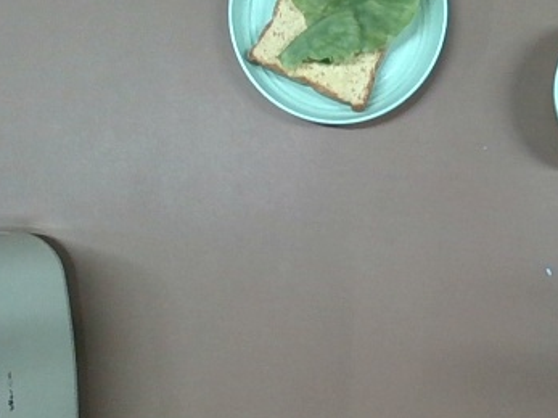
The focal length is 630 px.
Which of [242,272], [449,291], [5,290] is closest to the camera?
[5,290]

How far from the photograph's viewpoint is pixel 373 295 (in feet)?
1.958

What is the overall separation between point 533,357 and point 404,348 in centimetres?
12.6

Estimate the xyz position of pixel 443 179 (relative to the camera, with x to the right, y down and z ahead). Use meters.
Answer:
(0.156, -0.029, 0.584)

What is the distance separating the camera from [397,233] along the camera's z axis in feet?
1.943

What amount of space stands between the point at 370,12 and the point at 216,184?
21.6 centimetres

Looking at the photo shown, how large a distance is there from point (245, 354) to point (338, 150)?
0.221m

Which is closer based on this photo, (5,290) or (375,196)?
(5,290)

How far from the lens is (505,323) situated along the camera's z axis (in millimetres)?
573

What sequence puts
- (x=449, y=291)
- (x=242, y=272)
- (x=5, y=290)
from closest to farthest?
1. (x=5, y=290)
2. (x=449, y=291)
3. (x=242, y=272)

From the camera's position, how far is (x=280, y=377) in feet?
2.016

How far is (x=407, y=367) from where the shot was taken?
23.27 inches

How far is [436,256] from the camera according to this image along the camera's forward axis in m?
0.585

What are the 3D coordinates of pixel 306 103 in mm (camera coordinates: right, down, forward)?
(27, -98, 596)

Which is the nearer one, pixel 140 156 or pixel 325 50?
pixel 325 50

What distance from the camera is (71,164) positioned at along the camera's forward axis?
2.136 feet

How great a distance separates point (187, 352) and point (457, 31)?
40.7 cm

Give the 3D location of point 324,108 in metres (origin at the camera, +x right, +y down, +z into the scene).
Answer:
(0.043, -0.093, 0.594)

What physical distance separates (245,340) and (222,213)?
0.127 meters

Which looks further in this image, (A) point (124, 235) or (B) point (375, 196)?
(A) point (124, 235)

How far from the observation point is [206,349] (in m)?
0.628

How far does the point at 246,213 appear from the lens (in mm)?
619

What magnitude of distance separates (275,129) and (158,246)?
6.42 inches
